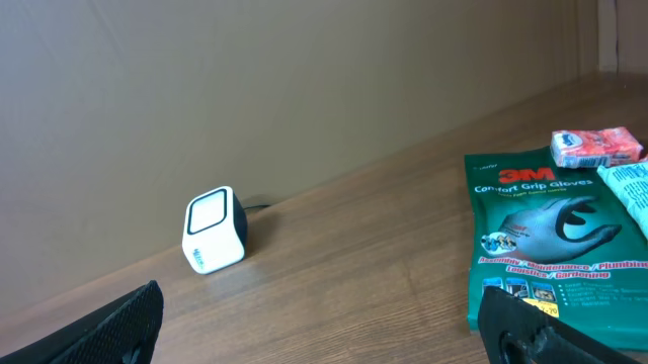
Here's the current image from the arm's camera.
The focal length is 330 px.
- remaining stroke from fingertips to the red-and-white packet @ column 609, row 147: 27.5 cm
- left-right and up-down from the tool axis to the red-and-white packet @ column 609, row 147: right by 31.9 cm, down by 4.4 cm
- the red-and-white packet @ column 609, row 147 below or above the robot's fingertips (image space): above
